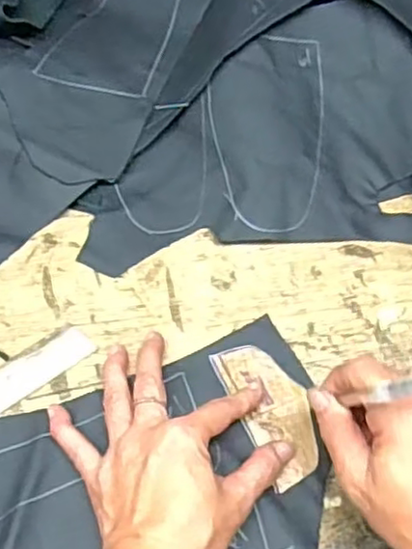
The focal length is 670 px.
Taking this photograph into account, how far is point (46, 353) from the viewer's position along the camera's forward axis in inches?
16.33

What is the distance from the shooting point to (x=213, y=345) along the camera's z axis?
42.4 cm

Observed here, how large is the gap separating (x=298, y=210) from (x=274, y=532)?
21.2cm

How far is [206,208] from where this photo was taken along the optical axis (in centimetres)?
46.4

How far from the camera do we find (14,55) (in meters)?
0.476

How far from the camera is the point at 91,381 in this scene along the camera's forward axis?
1.349 ft

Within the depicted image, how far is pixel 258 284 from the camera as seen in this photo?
44.6 cm

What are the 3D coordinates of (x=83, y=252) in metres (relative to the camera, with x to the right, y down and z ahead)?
(-0.083, -0.015, 0.452)

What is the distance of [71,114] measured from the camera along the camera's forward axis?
47.4 centimetres

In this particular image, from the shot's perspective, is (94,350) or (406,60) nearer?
(94,350)

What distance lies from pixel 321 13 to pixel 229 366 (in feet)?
0.857

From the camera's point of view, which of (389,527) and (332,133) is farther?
(332,133)

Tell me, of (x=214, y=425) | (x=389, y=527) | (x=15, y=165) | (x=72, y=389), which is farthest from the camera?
(x=15, y=165)

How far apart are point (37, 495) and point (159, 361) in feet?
0.338

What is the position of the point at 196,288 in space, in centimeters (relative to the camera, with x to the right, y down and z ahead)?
(-0.6, 0.9, 44.3)

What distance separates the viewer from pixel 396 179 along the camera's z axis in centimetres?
48.3

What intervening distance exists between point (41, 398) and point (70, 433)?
0.124ft

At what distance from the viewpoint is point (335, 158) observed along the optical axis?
47.5cm

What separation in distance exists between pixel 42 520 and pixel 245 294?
0.188 meters

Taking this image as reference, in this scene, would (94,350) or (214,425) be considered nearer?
(214,425)

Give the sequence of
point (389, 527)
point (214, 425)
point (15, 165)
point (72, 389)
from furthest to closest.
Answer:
1. point (15, 165)
2. point (72, 389)
3. point (214, 425)
4. point (389, 527)

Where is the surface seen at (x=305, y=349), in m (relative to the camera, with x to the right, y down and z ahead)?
(0.064, 0.048, 0.425)

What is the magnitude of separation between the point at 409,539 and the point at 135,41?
14.97 inches
